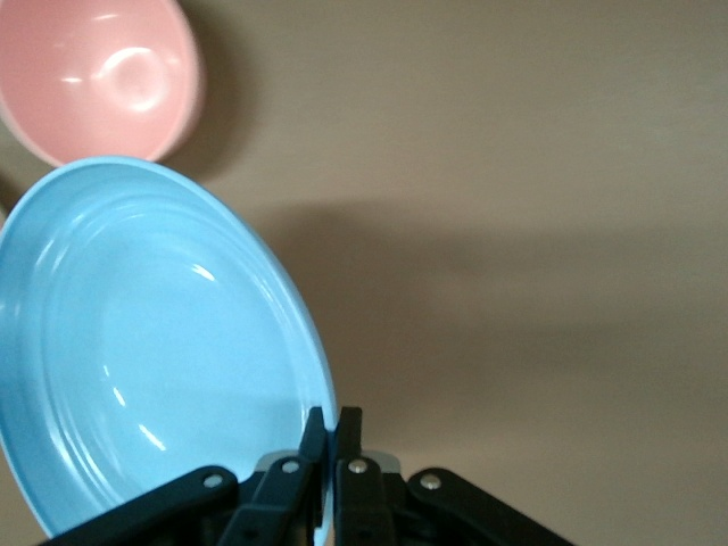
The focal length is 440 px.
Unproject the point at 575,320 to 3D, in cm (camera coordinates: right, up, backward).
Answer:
(16.3, -3.6, -34.3)

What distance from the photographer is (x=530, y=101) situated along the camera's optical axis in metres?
0.315

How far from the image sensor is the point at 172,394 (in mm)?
186

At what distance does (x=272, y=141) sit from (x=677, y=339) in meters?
0.350

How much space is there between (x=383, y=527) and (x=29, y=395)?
0.610 ft

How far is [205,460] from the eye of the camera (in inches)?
7.27

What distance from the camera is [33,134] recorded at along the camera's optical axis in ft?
0.965

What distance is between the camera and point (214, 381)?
0.179 meters

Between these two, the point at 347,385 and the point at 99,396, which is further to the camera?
the point at 347,385

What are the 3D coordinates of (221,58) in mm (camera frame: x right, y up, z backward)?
(-108, 161, -325)

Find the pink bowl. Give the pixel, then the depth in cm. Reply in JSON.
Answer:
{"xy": [98, 75], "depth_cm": 32.0}

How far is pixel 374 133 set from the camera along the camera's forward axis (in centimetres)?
32.7

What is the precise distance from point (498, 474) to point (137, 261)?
335 millimetres

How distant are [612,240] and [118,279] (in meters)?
0.325

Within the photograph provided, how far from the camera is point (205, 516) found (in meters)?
0.103

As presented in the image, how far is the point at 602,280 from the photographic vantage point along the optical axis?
33.6 cm

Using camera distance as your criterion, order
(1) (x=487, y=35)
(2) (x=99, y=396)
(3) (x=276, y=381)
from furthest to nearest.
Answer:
(1) (x=487, y=35) → (2) (x=99, y=396) → (3) (x=276, y=381)

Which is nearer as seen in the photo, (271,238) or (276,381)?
(276,381)
